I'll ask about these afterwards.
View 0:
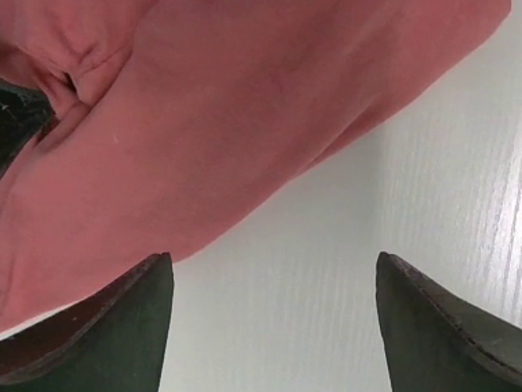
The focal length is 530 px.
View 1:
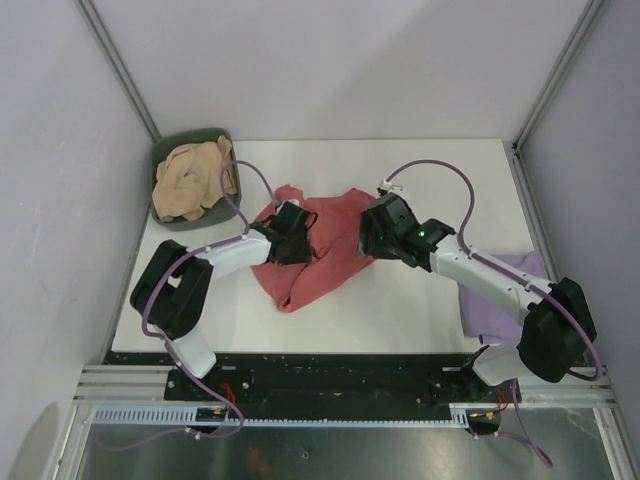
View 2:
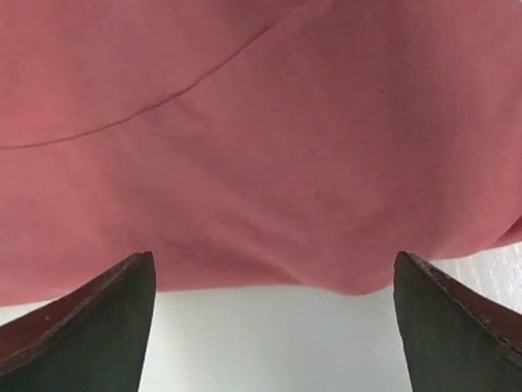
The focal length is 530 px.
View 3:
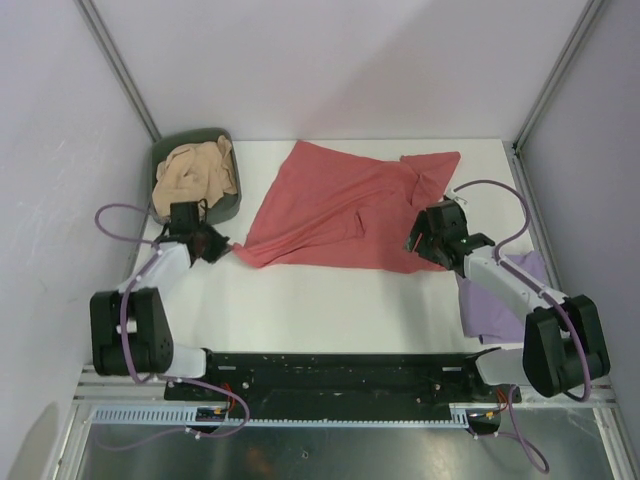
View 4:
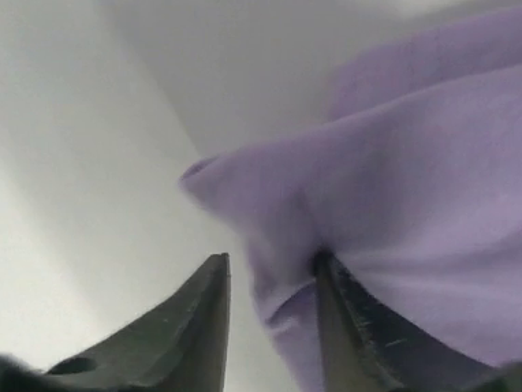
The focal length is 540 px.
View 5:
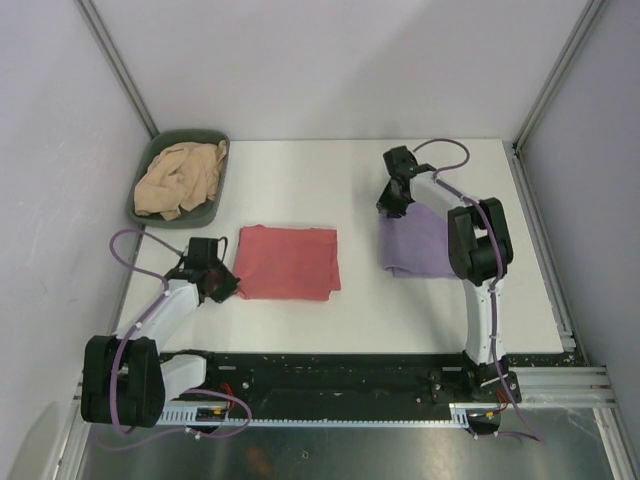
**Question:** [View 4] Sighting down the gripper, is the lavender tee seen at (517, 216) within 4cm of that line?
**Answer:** no

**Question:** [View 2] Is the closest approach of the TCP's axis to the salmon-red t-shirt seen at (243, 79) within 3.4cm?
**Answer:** yes

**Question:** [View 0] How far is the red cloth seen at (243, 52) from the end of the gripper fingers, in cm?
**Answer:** ~11.8cm

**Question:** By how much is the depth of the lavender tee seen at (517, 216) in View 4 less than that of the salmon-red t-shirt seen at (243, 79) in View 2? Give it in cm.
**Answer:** 7.9cm

